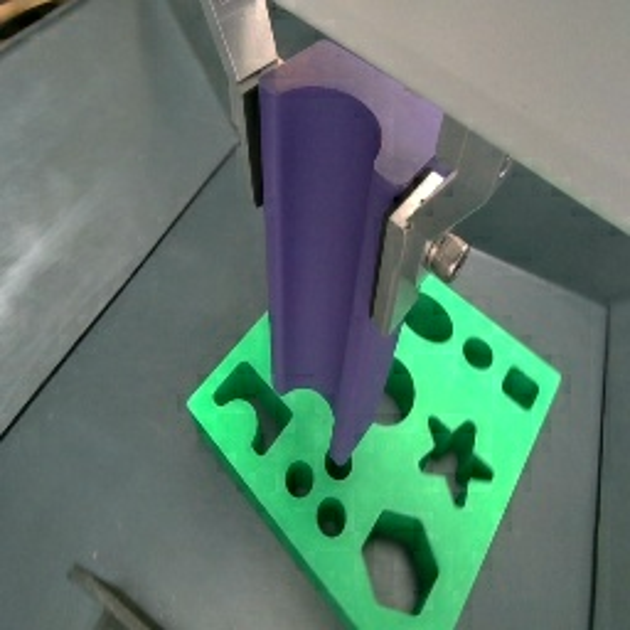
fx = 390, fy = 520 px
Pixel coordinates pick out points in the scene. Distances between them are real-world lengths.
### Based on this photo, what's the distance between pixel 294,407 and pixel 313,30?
32.7 cm

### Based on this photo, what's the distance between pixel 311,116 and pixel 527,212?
36.7 cm

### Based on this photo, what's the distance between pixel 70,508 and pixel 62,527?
1.2 cm

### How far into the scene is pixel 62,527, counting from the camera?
32.4 cm

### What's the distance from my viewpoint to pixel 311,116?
14.7 cm

